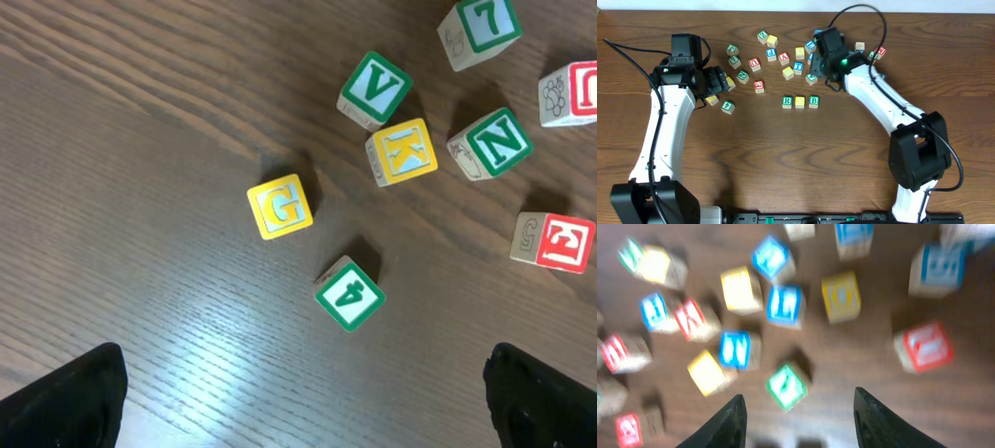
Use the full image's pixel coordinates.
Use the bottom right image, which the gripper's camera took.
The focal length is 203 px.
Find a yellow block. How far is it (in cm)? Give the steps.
Location: (841, 297)
Opposite edges: (824, 301), (859, 293)
Apparent size = sqrt((859 - 824)**2 + (301 - 293)**2) = 36 px
Real size ~ 3.1 cm
Depth = focal length * real size / apparent size = 203 * 3.1 / 36 = 17.5 cm
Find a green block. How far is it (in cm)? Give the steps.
Location: (786, 387)
Opposite edges: (776, 371), (800, 400)
Apparent size = sqrt((800 - 776)**2 + (400 - 371)**2) = 38 px
Real size ~ 3.4 cm
Depth = focal length * real size / apparent size = 203 * 3.4 / 38 = 18.2 cm
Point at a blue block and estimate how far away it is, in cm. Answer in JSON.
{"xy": [784, 305], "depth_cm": 18.9}
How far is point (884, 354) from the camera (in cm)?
19.4
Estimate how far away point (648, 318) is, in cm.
22.3
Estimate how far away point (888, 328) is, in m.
0.195
